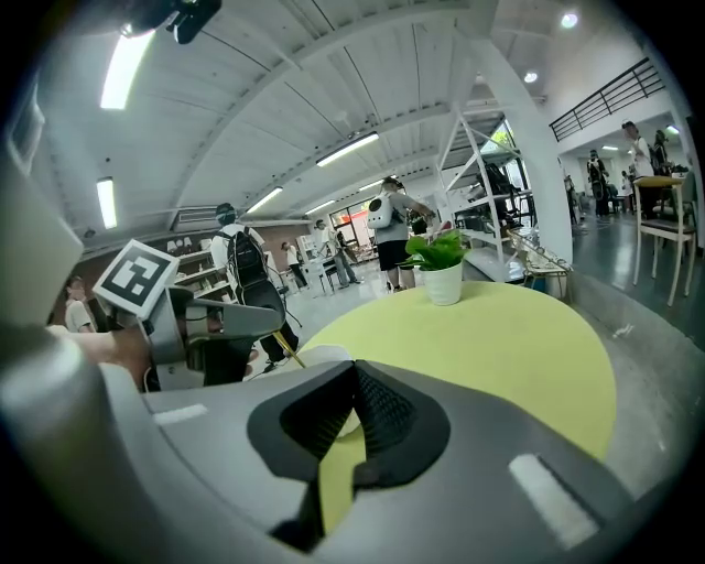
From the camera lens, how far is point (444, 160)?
1886 millimetres

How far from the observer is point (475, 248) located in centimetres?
260.2

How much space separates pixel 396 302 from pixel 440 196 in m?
4.696

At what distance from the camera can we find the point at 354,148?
2.192 meters

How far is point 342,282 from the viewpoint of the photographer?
372.6 centimetres

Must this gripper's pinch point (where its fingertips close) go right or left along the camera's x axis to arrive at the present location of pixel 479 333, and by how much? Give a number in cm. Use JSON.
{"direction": "right", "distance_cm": 23.3}

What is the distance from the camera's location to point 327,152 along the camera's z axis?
256.5cm

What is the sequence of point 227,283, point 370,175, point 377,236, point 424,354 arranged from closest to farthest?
point 424,354, point 377,236, point 227,283, point 370,175

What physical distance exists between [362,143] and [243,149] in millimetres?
1761

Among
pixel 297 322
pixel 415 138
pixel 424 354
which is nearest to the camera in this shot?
pixel 424 354

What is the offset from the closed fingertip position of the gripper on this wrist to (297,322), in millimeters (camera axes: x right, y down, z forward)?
(-810, 558, 2164)

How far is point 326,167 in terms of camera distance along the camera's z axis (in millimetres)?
3167

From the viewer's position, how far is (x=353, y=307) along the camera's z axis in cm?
238.9

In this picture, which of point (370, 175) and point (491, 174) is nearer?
point (491, 174)

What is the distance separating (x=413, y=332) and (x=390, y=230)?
1624 mm

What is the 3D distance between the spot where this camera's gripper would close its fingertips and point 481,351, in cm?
24.3

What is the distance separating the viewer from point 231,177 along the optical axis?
2272 mm

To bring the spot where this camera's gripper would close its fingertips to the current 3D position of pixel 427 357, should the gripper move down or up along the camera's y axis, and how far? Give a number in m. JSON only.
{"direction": "down", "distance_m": 0.080}

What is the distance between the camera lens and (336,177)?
3815 mm

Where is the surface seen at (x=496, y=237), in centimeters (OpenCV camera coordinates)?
(127.1, -38.0, 121.1)

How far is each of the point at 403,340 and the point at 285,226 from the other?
4.625m

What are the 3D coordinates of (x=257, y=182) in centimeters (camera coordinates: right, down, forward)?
(-198.5, -197.5, 281.0)

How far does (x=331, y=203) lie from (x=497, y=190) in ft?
12.887

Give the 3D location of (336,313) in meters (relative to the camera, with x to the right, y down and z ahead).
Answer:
(-0.270, 0.495, 2.387)

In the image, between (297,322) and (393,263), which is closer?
(393,263)

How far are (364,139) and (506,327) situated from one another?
2781 millimetres

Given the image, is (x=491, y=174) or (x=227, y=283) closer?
(x=491, y=174)
